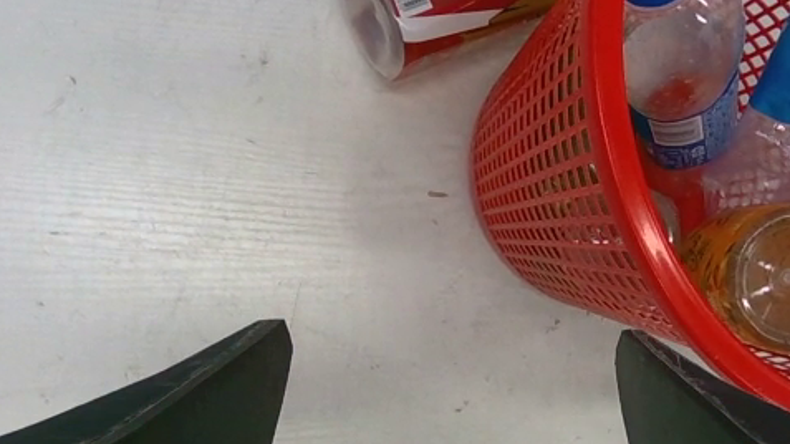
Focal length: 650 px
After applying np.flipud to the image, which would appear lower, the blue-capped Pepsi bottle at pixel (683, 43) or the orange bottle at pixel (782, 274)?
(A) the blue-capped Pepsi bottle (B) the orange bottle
A
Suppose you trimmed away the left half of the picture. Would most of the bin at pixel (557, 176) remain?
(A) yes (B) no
A
